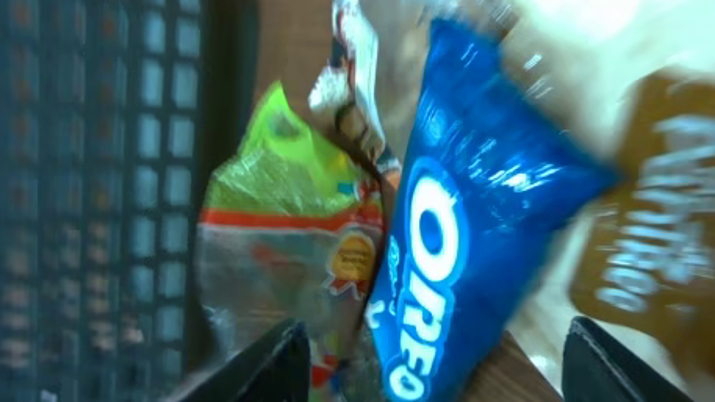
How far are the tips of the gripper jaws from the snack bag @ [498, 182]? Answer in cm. 3.8 centimetres
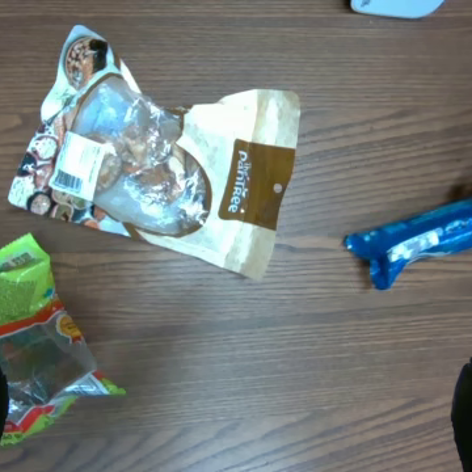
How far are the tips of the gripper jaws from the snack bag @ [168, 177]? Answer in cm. 27.7 centimetres
